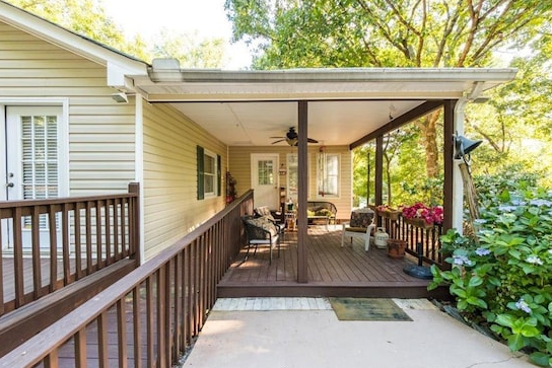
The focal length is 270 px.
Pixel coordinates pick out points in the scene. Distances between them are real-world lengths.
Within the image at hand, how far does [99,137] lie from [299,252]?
2910mm

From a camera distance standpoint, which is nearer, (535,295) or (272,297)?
(535,295)

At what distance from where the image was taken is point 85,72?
3481mm

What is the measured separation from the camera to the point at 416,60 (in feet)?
25.2

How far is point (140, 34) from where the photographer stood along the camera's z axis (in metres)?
15.2

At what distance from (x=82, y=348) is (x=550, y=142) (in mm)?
14076

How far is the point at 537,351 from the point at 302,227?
2.34 meters

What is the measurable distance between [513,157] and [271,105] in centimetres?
1132

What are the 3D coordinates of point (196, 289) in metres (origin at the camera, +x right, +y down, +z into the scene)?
(-0.73, 0.98, 2.46)

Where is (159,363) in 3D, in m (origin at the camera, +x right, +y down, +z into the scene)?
(-0.77, 1.19, 1.76)

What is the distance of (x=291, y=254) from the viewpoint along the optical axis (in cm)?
454

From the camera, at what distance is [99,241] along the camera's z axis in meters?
2.74

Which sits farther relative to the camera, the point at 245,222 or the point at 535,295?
the point at 245,222

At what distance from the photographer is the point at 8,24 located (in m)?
3.43

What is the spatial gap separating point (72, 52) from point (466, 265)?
16.9 feet

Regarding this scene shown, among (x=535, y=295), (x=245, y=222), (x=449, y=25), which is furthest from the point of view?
(x=449, y=25)

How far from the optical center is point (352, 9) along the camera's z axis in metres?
7.20

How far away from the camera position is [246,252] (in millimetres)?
4775

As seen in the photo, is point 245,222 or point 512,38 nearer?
point 245,222

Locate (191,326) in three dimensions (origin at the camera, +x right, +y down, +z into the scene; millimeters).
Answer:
(-757, 1286, 2387)

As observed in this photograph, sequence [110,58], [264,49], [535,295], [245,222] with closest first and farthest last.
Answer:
1. [535,295]
2. [110,58]
3. [245,222]
4. [264,49]

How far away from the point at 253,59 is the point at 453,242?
28.5 feet

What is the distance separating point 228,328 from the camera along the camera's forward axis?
2523 mm
